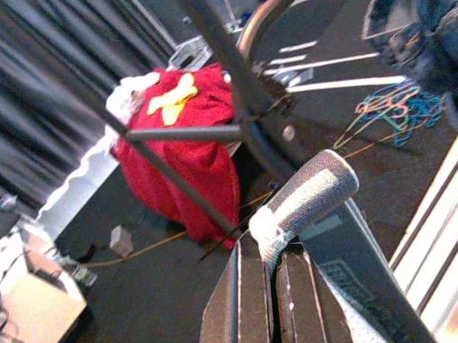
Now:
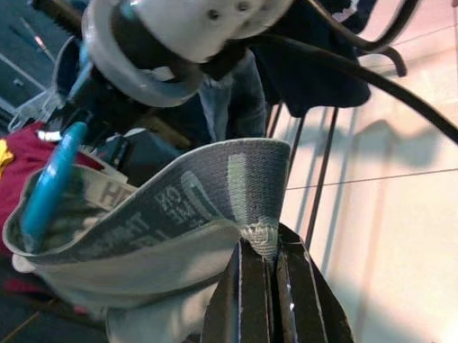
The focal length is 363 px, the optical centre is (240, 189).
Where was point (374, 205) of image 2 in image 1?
out of view
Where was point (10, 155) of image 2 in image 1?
[195, 90]
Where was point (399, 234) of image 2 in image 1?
out of view
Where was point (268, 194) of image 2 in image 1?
moved
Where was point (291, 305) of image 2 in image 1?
on the gripper
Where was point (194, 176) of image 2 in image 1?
moved
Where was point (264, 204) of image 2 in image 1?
moved
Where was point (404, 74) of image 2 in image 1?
out of view
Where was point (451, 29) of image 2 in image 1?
out of view
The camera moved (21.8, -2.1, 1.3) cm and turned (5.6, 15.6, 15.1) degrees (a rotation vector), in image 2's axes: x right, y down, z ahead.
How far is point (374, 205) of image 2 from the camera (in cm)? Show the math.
In image 1: out of view, so can't triangulate
Estimated depth ≈ 95.8 cm
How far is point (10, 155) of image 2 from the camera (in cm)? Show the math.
In image 1: (195, 90)
Lens distortion: small
Corrected for the turn = (195, 90) rotated by (-5.6, -15.6, -15.1) degrees = (70, 150)
Shift in x = 70 − 10 = 60 px
Pixels from centre = 70 − 240 = -170 px
Depth = (focal length × move right − pixels from centre × move ahead) ÷ shift = (363 × 21.8 − (-170) × 1.3) ÷ 60 = (7913.4 − (-221)) ÷ 60 = 8134.4 ÷ 60 = 135.6 cm
